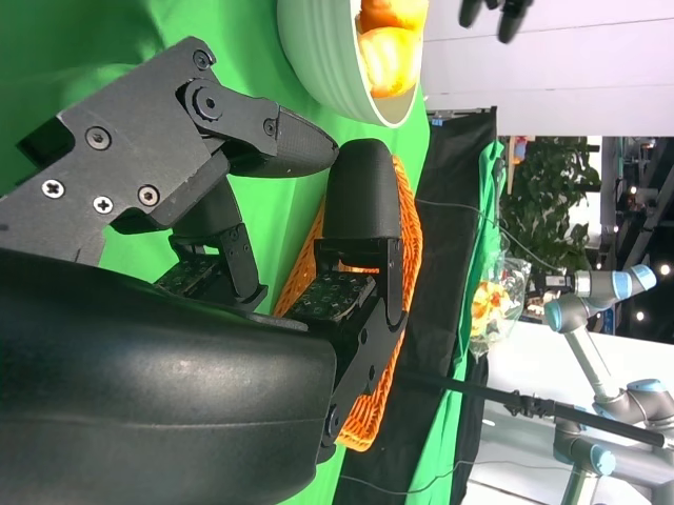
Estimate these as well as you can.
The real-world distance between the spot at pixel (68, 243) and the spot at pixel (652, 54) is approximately 2.68 metres.
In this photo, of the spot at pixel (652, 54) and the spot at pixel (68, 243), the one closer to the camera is the spot at pixel (68, 243).
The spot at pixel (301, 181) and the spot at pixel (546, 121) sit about 2.63 metres from each other.
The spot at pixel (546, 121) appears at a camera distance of 2.56 metres.
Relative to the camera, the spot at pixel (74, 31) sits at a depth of 0.21 metres.
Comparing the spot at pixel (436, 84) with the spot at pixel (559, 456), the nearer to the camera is the spot at pixel (559, 456).
